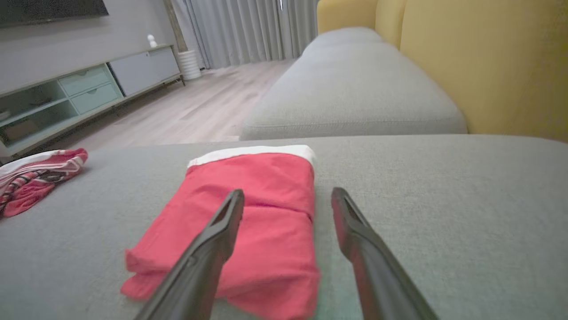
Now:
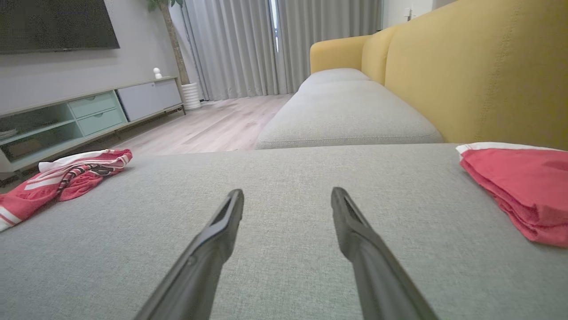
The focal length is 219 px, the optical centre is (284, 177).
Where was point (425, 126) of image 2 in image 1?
[445, 106]
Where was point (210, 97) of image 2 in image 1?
[210, 64]
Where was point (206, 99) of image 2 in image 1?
[207, 67]
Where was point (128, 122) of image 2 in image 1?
[124, 97]
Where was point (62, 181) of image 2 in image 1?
[4, 194]
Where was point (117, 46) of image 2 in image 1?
[105, 13]
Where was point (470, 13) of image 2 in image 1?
out of view
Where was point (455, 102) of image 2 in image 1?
[487, 75]
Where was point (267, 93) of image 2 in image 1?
[271, 58]
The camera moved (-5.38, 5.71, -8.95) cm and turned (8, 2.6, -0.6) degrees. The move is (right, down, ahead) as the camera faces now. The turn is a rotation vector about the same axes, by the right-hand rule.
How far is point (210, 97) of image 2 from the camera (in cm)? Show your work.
Match in image 1: (210, 64)
Lens distortion: small
Corrected for the turn = (210, 64) rotated by (-8, -2.6, 0.6) degrees = (205, 98)
Shift in x = 205 − 210 = -5 px, too small to triangulate
Estimated depth ≈ 392.7 cm
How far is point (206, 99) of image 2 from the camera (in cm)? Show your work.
Match in image 1: (207, 67)
Lens distortion: small
Corrected for the turn = (207, 67) rotated by (-8, -2.6, 0.6) degrees = (201, 101)
Shift in x = 201 − 206 = -5 px, too small to triangulate
Estimated depth ≈ 395.6 cm
